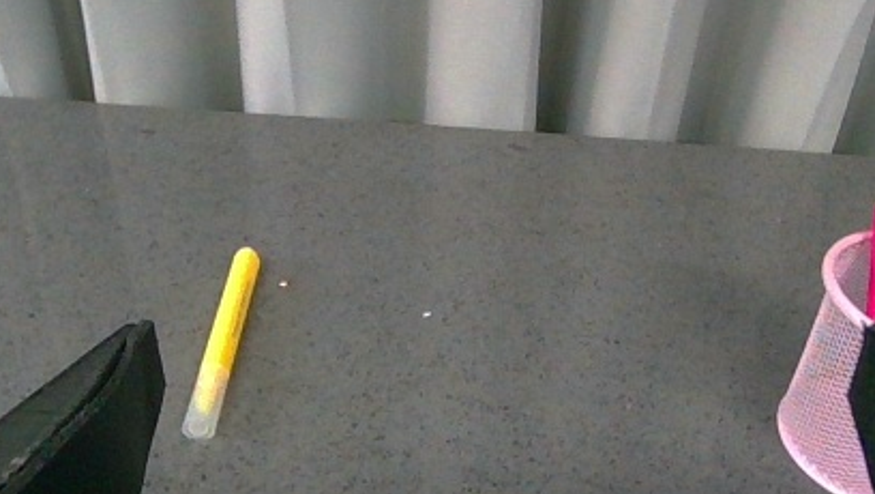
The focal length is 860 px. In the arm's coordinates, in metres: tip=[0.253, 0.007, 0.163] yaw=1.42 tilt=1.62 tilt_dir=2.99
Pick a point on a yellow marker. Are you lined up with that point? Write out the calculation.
Yellow marker: at (209, 396)
Spot straight below the gripper: below the image
Error right in the image ≈ -0.105 m
Error up in the image ≈ 0.242 m
Image right, in the arm's axes = (cos(yaw), sin(yaw)) = (cos(1.42), sin(1.42)) = (0.150, 0.989)
Image up, in the arm's axes = (-sin(yaw), cos(yaw)) = (-0.989, 0.150)
Move = error right * image right + error up * image up = -0.105 * (0.150, 0.989) + 0.242 * (-0.989, 0.150) = (-0.255, -0.068) m
New position = tip + move = (0.253, 0.007) + (-0.255, -0.068) = (-0.002, -0.061) m
Length of the move = sqrt((-0.255)^2 + (-0.068)^2) = 0.264 m
Lined up (within 0.02 m)? 0.264 >= 0.02, so no
